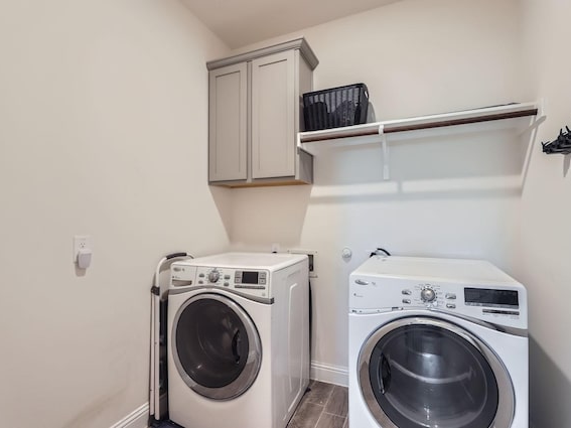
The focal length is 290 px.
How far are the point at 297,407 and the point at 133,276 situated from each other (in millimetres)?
1291

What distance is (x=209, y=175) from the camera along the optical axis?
2212mm

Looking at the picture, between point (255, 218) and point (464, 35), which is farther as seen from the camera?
point (255, 218)

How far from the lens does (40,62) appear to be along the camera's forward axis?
4.02 feet

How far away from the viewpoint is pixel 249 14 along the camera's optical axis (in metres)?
2.08

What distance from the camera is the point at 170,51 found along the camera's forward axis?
1.89 meters

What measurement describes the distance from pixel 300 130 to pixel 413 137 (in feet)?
2.46

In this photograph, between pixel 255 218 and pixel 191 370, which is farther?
pixel 255 218

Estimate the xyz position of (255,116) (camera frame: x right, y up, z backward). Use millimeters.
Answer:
(-219, 707, -2087)

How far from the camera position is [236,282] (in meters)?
1.52

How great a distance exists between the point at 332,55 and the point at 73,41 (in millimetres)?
1643

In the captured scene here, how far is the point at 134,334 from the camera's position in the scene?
162 centimetres

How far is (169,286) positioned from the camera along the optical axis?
5.70ft

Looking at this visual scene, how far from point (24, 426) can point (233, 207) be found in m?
1.74

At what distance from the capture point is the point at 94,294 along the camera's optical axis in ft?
4.65

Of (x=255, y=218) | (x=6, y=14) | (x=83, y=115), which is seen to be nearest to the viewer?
(x=6, y=14)

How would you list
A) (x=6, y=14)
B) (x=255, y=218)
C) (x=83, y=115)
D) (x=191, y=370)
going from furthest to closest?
(x=255, y=218) > (x=191, y=370) > (x=83, y=115) > (x=6, y=14)

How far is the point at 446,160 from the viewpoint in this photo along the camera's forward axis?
6.08 feet

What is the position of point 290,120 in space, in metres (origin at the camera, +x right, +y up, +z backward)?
(0.03, 0.64, -1.98)

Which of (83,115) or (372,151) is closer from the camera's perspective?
(83,115)

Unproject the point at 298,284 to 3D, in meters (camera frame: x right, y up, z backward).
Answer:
(0.09, -0.46, -1.87)

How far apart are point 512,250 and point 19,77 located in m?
2.60

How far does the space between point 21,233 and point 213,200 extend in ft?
4.08
